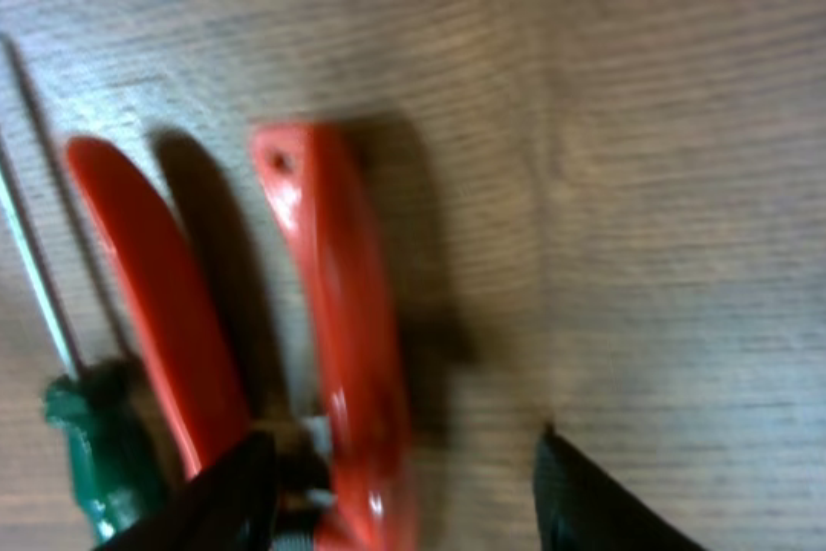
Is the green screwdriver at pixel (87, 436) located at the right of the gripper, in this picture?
No
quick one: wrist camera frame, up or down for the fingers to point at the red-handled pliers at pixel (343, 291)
Up
